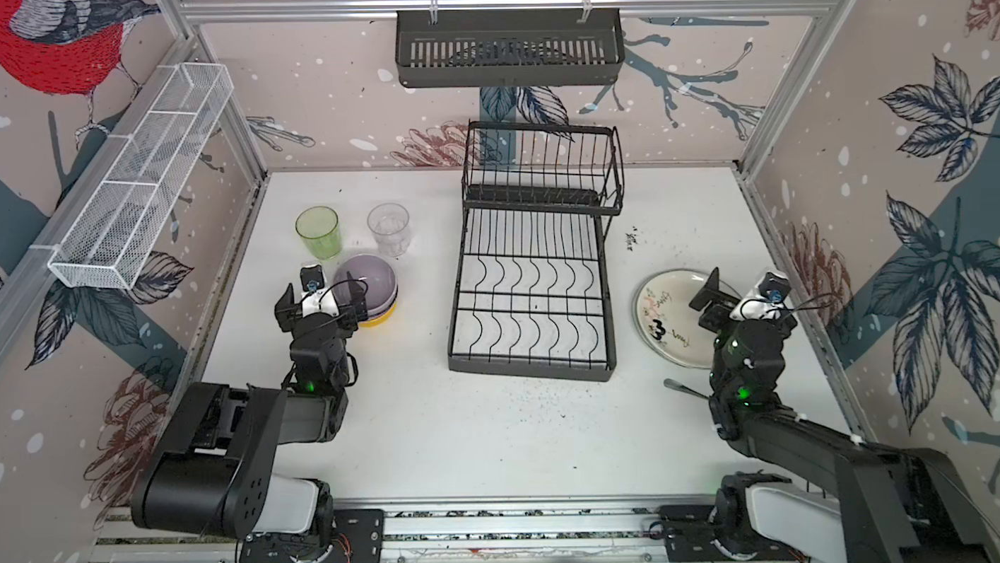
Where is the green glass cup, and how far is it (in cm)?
(318, 227), 101.9 cm
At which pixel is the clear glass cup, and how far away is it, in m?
(389, 224), 1.091 m
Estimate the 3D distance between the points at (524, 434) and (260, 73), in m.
0.881
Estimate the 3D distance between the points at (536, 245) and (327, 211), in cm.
43.3
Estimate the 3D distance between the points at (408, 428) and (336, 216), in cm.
42.9
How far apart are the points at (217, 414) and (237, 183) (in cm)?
80.7
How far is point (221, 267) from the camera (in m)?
1.120
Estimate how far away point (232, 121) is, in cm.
112.9
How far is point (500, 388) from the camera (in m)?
0.890
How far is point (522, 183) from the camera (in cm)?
114.9
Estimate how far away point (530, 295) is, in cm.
98.3
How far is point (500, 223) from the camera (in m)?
1.103
